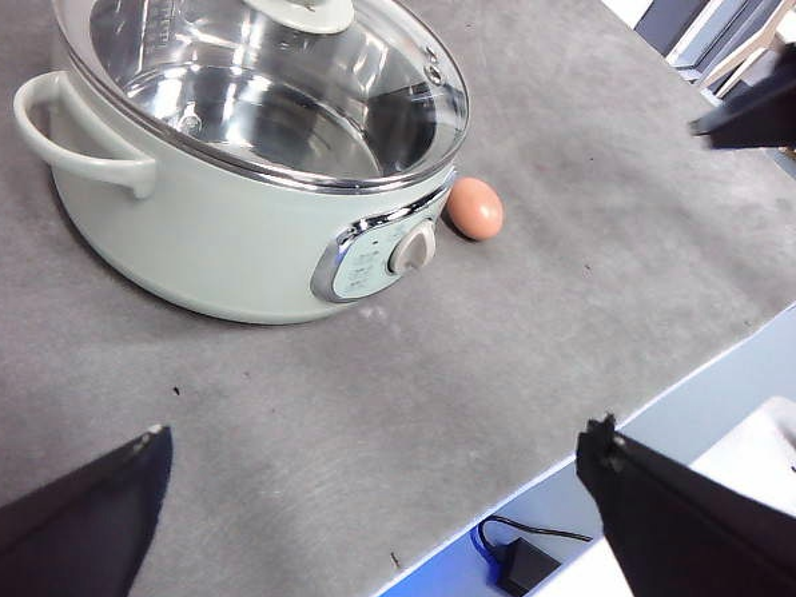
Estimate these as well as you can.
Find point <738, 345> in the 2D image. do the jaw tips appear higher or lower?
Lower
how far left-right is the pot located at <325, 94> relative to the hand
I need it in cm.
4.0 centimetres to the left
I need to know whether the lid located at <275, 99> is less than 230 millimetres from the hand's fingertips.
Nope
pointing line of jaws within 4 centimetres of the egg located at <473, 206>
Nope
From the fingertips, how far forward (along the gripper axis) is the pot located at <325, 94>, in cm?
37.3 centimetres
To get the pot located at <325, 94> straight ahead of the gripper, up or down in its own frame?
Up
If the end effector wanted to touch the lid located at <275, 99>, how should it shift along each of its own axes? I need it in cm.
7.8 centimetres to the left / 6.8 centimetres up / 37.5 centimetres forward
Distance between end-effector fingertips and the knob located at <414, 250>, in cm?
24.6 centimetres
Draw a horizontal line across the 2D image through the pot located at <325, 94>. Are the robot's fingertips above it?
Nope
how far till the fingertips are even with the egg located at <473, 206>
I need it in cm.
39.9 centimetres
